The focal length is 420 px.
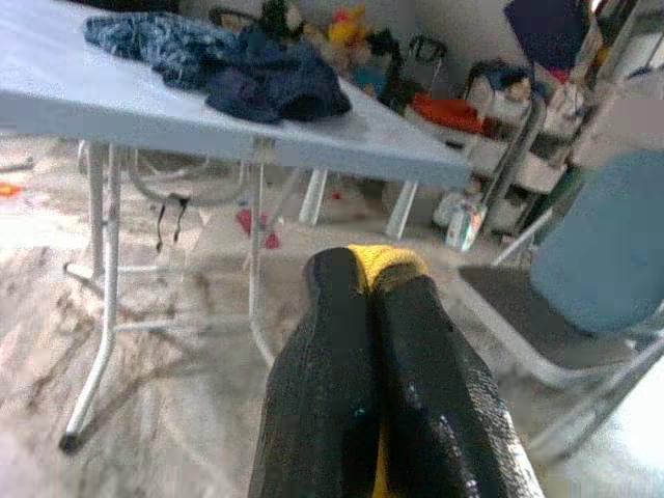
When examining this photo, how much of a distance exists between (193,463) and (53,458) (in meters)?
0.254

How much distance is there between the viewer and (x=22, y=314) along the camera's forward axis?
104.3cm

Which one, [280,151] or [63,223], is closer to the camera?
[280,151]

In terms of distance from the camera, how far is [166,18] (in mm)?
644

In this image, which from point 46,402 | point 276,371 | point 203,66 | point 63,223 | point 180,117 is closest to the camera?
point 276,371

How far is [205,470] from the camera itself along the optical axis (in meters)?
0.852

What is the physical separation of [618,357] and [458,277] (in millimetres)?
381

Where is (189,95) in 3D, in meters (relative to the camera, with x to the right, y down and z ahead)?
(-0.186, -0.198, 0.549)

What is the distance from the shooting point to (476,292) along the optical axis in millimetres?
1003

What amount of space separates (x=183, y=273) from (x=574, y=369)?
3.582 feet

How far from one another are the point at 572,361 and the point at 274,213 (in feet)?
2.380

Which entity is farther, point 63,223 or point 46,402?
point 63,223

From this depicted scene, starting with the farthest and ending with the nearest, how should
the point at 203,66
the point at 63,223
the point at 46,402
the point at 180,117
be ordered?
the point at 63,223, the point at 46,402, the point at 203,66, the point at 180,117

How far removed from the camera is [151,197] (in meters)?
0.926

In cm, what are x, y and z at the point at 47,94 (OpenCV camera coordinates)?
(-27.6, -14.8, 40.8)

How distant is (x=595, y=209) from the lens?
99.0 centimetres

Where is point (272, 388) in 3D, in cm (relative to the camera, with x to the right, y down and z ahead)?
(-1.0, 2.3, 6.9)

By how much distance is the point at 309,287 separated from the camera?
0.273 ft

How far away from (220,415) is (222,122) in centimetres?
71.2

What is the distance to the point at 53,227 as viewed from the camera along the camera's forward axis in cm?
135.9

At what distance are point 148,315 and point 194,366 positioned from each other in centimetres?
21.9

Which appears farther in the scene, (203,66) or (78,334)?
(78,334)

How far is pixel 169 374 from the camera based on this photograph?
101.2cm
